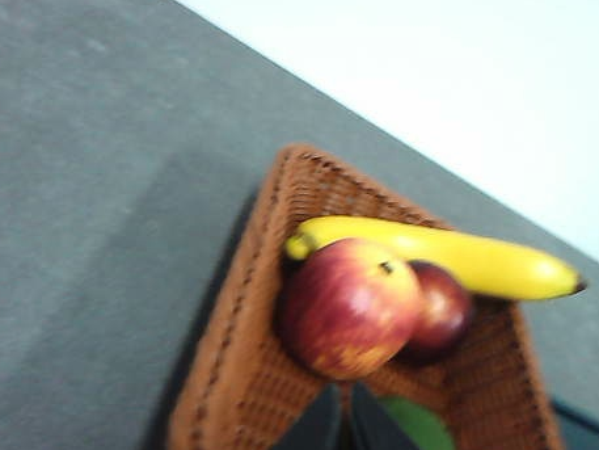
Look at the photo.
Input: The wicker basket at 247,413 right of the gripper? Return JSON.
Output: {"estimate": false}
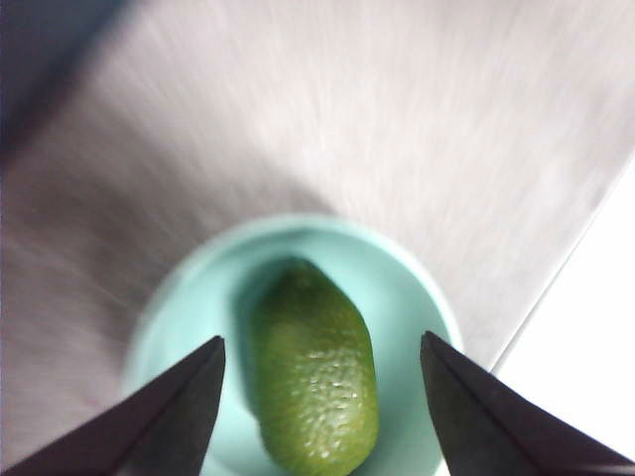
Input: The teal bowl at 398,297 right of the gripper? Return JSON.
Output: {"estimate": true}
